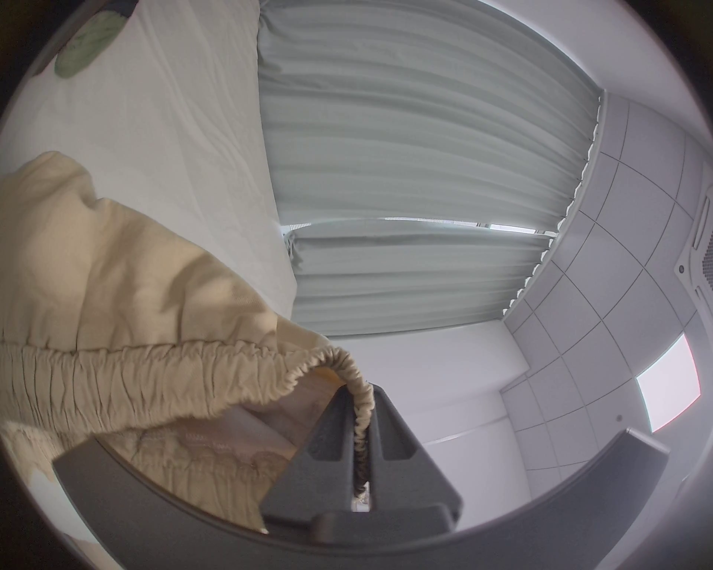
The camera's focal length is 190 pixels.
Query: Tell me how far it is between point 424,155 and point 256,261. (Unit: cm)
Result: Around 107.6 centimetres, point to point.
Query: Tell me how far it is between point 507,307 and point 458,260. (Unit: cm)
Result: Around 138.9 centimetres, point to point.
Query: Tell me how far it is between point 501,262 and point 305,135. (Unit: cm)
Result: Around 188.8 centimetres, point to point.
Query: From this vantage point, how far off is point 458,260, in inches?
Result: Close to 58.6 inches.
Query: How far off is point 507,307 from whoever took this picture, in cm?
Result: Depth: 211.7 centimetres.
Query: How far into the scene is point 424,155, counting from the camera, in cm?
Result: About 95.6 centimetres from the camera.
